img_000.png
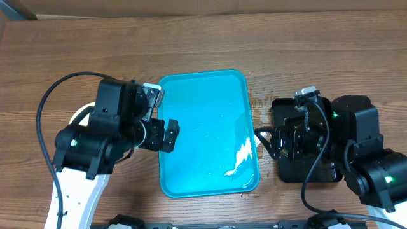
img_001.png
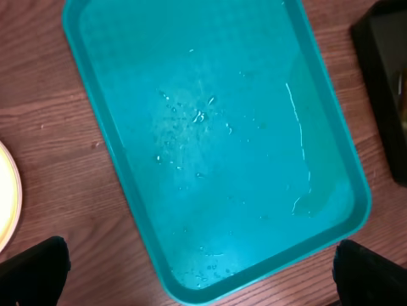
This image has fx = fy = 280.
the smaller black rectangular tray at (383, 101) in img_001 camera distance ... 379 mm
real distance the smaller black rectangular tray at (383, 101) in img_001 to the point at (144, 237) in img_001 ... 364 mm
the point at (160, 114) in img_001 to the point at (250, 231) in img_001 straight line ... 189 mm
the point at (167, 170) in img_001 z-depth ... 342 mm
